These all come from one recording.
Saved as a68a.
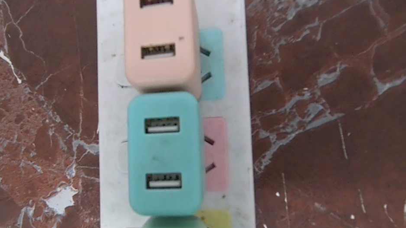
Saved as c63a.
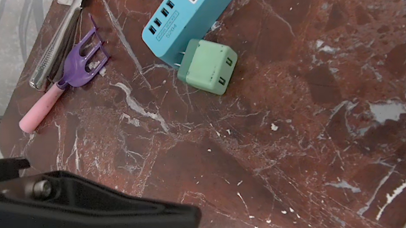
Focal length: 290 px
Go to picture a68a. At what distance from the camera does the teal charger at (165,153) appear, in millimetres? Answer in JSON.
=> {"value_mm": 101}
